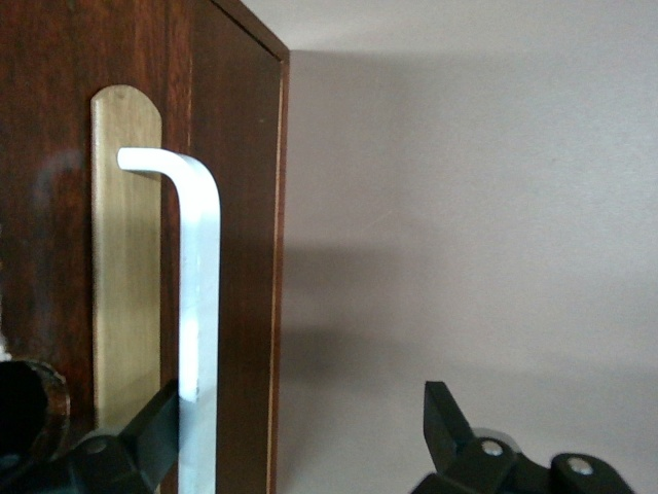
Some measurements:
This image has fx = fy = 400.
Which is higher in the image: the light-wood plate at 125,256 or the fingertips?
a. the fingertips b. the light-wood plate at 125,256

b

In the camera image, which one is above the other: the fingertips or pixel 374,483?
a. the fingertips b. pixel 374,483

a

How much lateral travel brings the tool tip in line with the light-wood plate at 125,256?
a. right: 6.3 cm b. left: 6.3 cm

b

